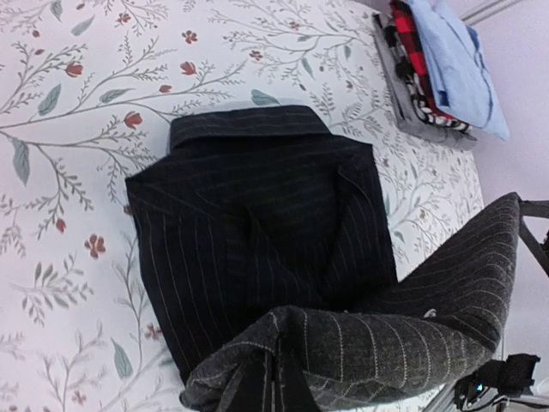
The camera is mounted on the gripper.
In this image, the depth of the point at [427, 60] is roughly 14 inches.
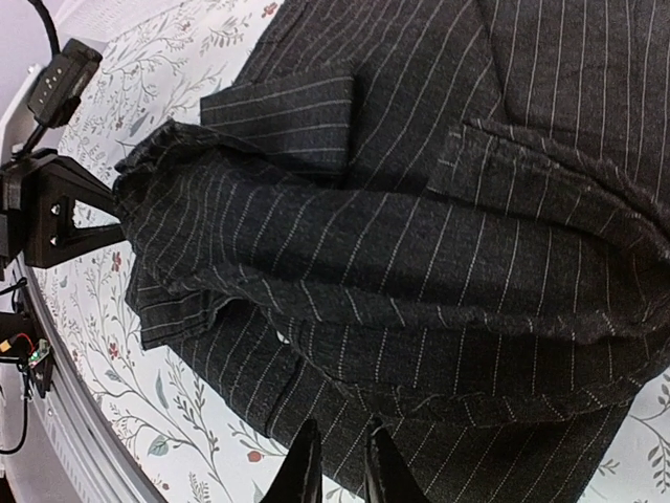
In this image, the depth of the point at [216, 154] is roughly 6 inches.
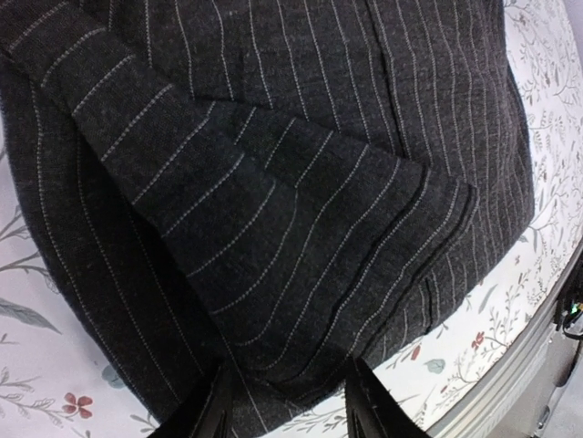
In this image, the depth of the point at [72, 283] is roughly 3 inches.
